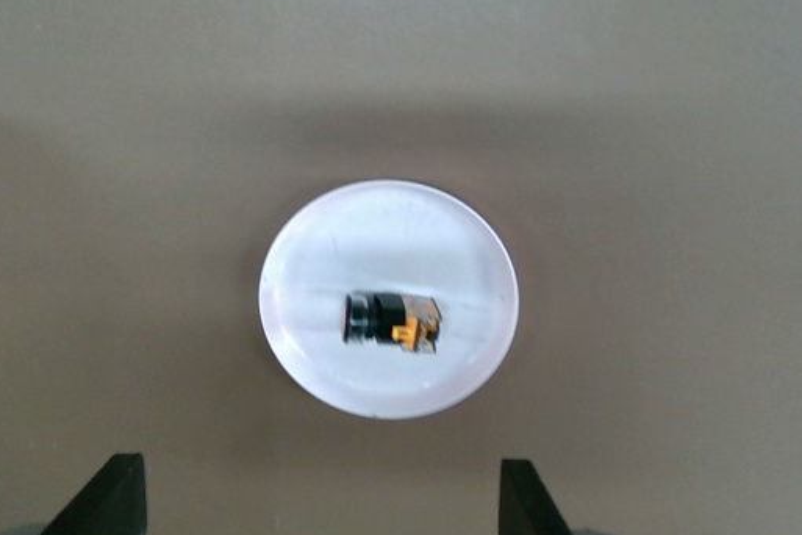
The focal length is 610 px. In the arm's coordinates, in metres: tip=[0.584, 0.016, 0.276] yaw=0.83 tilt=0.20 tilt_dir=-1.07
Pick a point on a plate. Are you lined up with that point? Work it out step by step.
Plate: pixel (375, 235)
Spot straight below the gripper: (374, 217)
Error right in the picture: about 0.001 m
Error up in the picture: about -0.013 m
Picture right, in the arm's axes = (cos(yaw), sin(yaw)) = (cos(0.83), sin(0.83)) = (0.675, 0.738)
Picture up, in the arm's axes = (-sin(yaw), cos(yaw)) = (-0.738, 0.675)
Move = error right * picture right + error up * picture up = 0.001 * (0.675, 0.738) + (-0.013) * (-0.738, 0.675) = (0.010, -0.008) m
Target = tip + move = (0.584, 0.016) + (0.010, -0.008) = (0.594, 0.008) m
Distance to move = sqrt(0.010^2 + (-0.008)^2) = 0.013 m
Lined up (within 0.02 m)? 0.013 < 0.02, so yes
